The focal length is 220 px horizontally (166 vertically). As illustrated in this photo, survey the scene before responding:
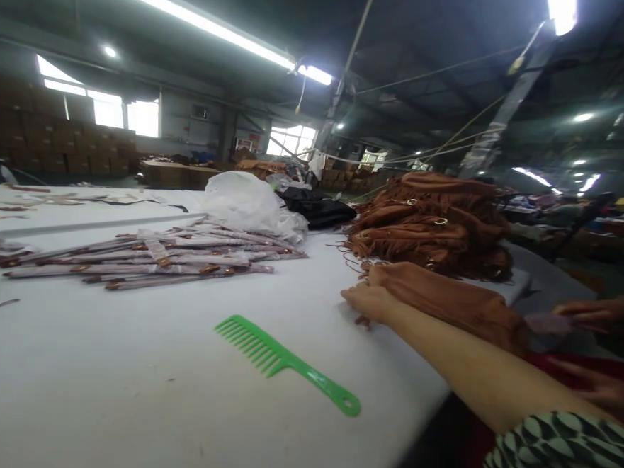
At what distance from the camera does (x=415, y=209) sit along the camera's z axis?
0.968m

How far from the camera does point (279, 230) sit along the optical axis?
82.3 cm

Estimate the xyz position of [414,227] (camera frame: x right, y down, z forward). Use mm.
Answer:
(362, -36, 921)

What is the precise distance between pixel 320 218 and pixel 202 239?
0.626 m

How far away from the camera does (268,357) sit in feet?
1.151

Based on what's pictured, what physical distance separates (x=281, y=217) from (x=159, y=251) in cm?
44.9

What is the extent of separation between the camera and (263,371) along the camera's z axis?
0.329 metres

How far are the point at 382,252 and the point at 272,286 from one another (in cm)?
49.7

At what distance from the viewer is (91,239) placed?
1.675 ft

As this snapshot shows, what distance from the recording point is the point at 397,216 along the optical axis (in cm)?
98.4

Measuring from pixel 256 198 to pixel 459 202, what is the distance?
29.24 inches

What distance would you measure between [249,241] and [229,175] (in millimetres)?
312

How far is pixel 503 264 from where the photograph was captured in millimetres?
946

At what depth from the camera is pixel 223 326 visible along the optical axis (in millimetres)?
388

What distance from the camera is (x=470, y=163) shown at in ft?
4.054

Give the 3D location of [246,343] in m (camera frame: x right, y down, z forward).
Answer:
(-0.108, 0.239, 0.364)

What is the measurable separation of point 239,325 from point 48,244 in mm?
557

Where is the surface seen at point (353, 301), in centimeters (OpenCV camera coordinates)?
(7.7, 17.8, 48.2)
